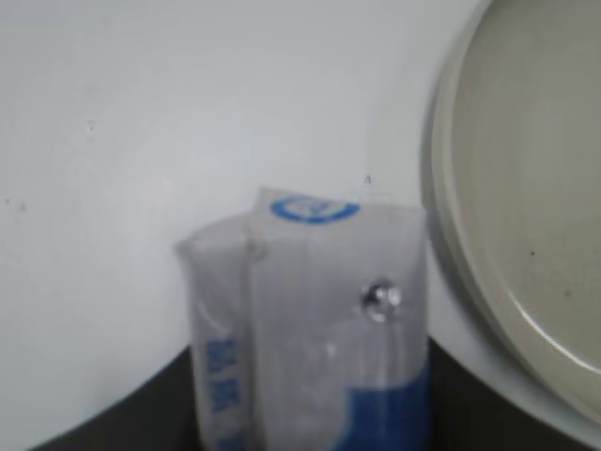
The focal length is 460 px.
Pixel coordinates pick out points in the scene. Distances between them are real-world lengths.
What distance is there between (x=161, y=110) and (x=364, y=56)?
0.223ft

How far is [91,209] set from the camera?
0.438ft

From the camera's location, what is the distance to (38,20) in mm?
139

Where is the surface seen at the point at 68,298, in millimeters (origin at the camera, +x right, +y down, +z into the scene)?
(-66, 24, 130)

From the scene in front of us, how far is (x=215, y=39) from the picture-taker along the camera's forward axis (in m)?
0.146

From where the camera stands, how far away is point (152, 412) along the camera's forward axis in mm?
71

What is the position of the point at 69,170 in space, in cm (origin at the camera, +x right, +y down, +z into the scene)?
(-6.8, -1.2, 13.4)

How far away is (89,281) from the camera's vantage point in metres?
0.131

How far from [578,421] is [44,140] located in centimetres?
18.8

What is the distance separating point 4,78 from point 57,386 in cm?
9.0

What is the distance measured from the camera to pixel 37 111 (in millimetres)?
135

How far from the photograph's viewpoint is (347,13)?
155 millimetres

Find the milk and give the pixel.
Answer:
(311,302)

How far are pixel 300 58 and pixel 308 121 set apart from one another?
0.021 m

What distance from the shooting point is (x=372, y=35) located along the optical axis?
6.11 inches
